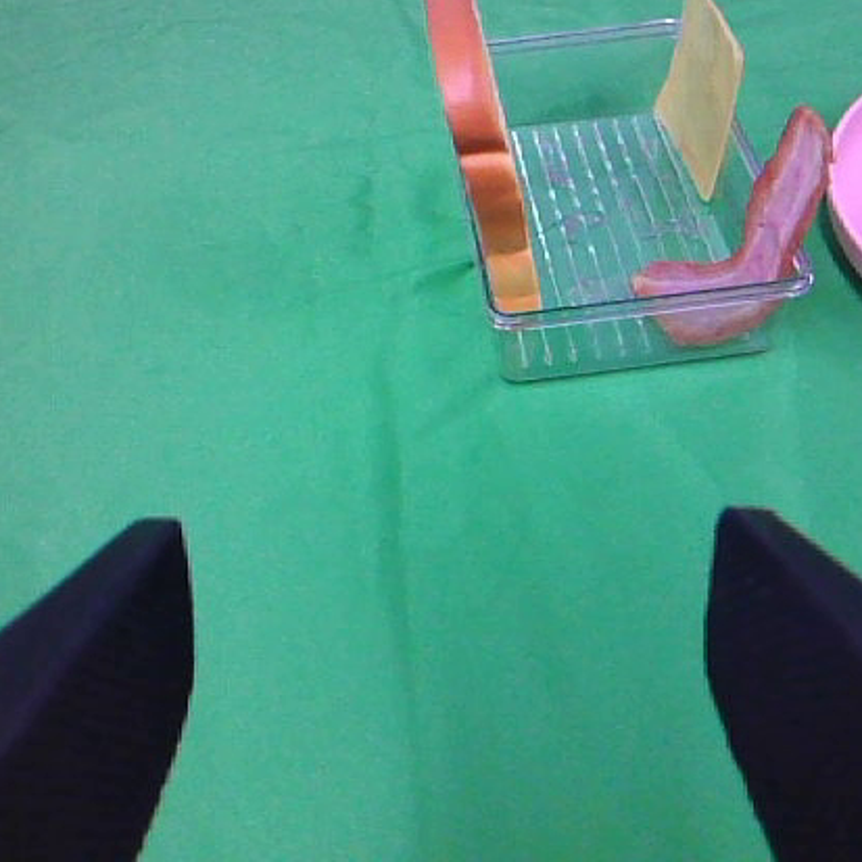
- How far is the green cloth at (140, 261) from where the fingertips are, in mm? No need to be exact. Just the number.
= 416
